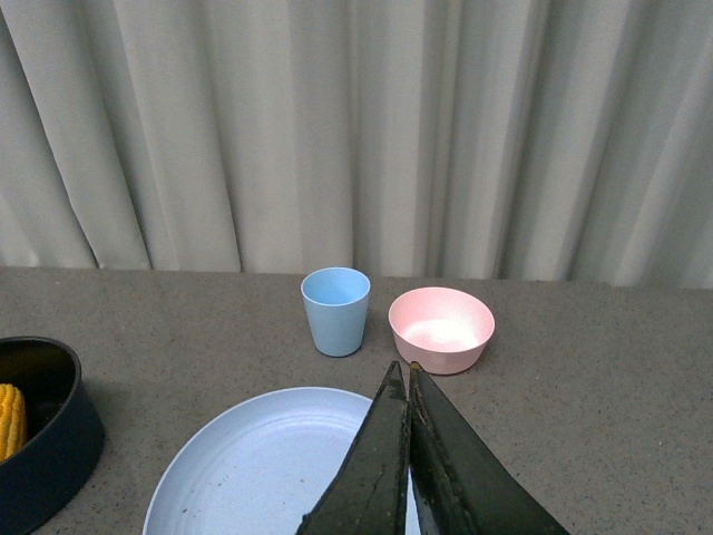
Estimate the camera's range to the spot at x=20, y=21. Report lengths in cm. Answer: Close to 49.8 centimeters.
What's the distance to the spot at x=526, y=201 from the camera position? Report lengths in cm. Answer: That's 64.4 centimeters.
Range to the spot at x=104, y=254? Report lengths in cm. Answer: The camera is 68.7 centimeters from the spot at x=104, y=254.
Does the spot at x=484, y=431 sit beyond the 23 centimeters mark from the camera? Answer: Yes.
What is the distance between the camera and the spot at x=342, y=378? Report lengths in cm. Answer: About 49.5 centimeters.
